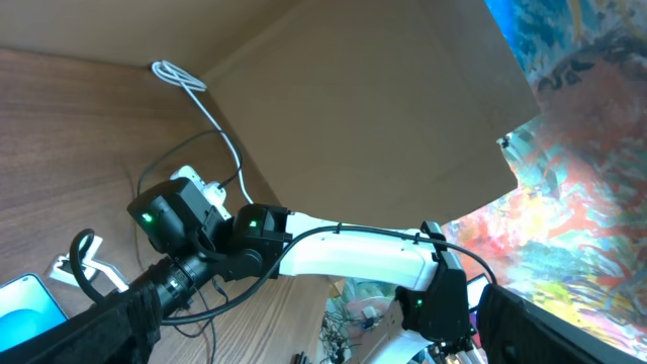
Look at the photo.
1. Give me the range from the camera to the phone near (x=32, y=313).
13.4 inches
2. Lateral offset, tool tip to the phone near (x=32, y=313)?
Left by 12.0 inches
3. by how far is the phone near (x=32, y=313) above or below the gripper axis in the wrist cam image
Down by 7.9 inches
